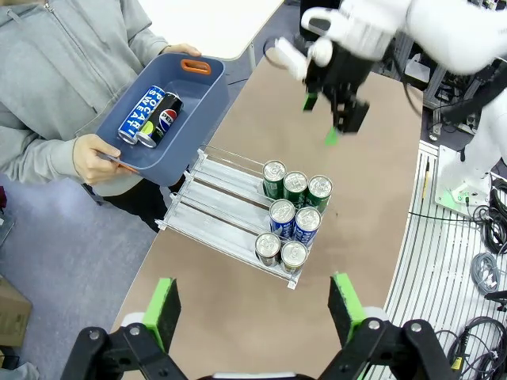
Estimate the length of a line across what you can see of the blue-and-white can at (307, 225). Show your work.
Physical span ≈ 4.6 cm
Edge pixels: (296, 221), (317, 230)
Span in the image = √((317 − 296)² + (230 − 221)²) = 23 px
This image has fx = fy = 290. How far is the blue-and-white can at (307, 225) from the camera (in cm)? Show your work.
Depth = focal length × physical span ÷ span in the image = 290 × 4.6 ÷ 23 = 58.0 cm
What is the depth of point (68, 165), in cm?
47.2
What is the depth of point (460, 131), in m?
1.788
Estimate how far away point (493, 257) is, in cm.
70.3
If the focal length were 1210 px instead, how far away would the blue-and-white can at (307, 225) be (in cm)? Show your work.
Depth = focal length × physical span ÷ span in the image = 1210 × 4.6 ÷ 23 = 242.0 cm
